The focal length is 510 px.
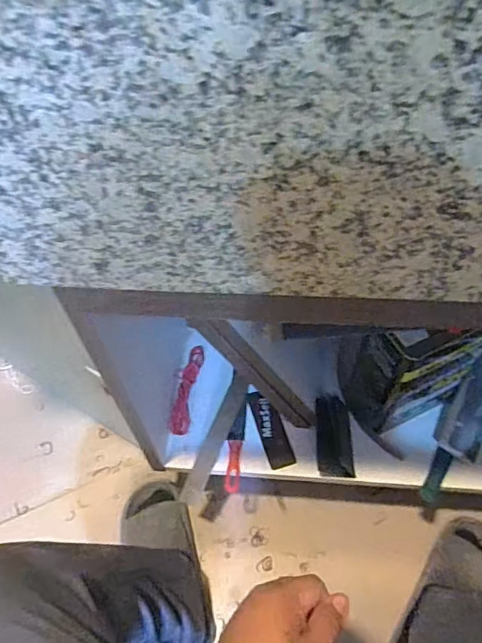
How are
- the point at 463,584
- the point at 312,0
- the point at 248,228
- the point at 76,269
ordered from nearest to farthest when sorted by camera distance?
the point at 312,0
the point at 248,228
the point at 76,269
the point at 463,584

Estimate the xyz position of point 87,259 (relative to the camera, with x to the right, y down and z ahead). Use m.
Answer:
(-0.103, -0.041, 0.343)

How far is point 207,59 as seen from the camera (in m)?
0.224

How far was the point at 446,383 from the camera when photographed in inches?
29.85

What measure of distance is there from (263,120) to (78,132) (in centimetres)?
9.4

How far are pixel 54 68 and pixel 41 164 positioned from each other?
0.199ft

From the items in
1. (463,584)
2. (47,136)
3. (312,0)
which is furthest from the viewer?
(463,584)

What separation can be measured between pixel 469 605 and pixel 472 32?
70.3 centimetres

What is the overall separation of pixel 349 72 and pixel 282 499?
2.694 ft

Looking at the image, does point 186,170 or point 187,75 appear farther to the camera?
point 186,170

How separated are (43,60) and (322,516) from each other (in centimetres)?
85.2

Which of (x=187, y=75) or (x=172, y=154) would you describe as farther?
(x=172, y=154)

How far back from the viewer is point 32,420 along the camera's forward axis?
1042mm

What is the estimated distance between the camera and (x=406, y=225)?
29.6 centimetres

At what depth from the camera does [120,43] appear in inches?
8.73

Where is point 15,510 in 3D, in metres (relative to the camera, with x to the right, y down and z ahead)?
(-0.416, 0.348, 0.943)

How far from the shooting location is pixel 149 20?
0.212 metres

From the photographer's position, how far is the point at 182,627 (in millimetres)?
701

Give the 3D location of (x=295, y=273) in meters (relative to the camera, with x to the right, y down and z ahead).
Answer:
(0.036, -0.032, 0.340)

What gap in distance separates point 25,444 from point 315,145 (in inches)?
37.50

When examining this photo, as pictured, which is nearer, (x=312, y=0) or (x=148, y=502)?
(x=312, y=0)

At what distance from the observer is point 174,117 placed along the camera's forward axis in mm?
249

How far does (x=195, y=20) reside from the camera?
0.211 metres
